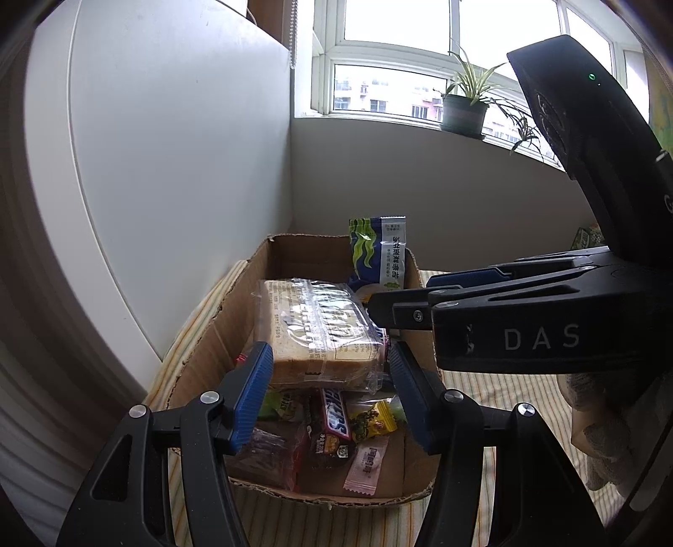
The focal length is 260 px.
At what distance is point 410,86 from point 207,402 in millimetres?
1568

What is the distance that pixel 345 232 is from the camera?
781 mm

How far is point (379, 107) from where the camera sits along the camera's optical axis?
1184 millimetres

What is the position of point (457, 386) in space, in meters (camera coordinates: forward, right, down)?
(0.209, 0.117, 0.100)

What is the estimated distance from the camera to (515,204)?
663 millimetres

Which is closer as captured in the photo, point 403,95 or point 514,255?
point 514,255

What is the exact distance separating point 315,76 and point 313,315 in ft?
4.382

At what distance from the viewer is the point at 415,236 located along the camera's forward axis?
770mm

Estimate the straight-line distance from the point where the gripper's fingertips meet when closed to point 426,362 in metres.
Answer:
0.088

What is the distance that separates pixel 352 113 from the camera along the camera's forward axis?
3.876 feet

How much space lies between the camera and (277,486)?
12.6 cm

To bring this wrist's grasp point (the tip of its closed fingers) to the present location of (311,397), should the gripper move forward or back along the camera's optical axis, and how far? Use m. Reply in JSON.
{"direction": "forward", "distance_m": 0.040}

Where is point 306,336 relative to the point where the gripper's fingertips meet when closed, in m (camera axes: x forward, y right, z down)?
(0.040, -0.017, 0.003)

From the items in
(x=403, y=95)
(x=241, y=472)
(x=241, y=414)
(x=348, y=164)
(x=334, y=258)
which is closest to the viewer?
(x=241, y=414)

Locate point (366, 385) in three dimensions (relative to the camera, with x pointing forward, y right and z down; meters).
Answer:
(0.170, 0.025, 0.074)

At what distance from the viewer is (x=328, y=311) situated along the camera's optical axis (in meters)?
0.201

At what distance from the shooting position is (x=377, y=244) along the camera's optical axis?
27.5 cm

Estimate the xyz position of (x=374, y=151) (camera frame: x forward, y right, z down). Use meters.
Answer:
(0.632, 0.115, -0.345)

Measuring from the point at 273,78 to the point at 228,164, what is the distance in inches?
10.97

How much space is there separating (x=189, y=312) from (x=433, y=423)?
0.273 metres

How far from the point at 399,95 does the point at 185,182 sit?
4.549 ft

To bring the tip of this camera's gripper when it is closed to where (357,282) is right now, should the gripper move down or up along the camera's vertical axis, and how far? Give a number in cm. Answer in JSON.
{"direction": "up", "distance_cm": 3.2}

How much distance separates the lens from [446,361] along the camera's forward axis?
67 mm

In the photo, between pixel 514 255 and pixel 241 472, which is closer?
pixel 241 472

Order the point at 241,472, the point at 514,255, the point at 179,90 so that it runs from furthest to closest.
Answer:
1. the point at 514,255
2. the point at 179,90
3. the point at 241,472

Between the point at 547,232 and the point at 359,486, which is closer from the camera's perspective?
the point at 359,486

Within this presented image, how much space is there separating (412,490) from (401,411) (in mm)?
63
